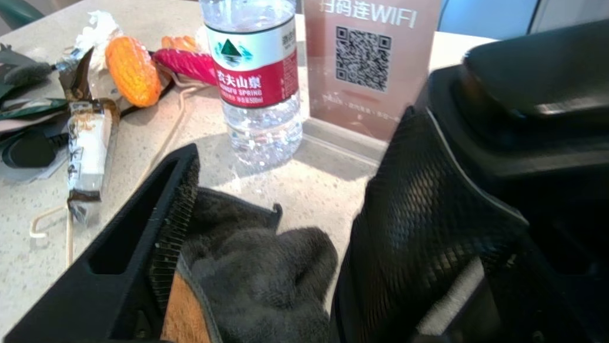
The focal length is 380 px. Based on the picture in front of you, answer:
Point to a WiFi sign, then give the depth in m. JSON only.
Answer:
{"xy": [370, 49], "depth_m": 0.289}

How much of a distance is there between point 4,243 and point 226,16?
239 millimetres

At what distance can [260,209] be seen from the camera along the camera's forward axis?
283 millimetres

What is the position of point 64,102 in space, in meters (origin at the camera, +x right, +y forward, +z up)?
(-0.243, 0.384, 0.070)

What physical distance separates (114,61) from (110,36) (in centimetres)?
7.7

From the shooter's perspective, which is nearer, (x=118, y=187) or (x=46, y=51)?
(x=118, y=187)

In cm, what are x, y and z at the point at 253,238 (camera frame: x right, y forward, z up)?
(-3.0, 22.9, -4.0)

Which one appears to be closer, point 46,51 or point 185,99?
point 185,99

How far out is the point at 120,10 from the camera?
2.166 feet

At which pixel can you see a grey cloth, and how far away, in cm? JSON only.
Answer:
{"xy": [264, 279], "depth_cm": 20.3}

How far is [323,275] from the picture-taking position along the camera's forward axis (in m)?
0.224

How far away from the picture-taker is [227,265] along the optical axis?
211 millimetres

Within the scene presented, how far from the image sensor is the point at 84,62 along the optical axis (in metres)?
0.401

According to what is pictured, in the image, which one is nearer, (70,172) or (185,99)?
(70,172)

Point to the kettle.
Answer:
(564, 107)

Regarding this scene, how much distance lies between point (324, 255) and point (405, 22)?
0.542 feet

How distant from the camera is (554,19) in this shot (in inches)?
51.40

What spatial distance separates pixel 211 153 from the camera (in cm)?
34.9

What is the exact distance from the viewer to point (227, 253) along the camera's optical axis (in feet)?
0.732

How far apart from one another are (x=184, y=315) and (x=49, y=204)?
207 mm
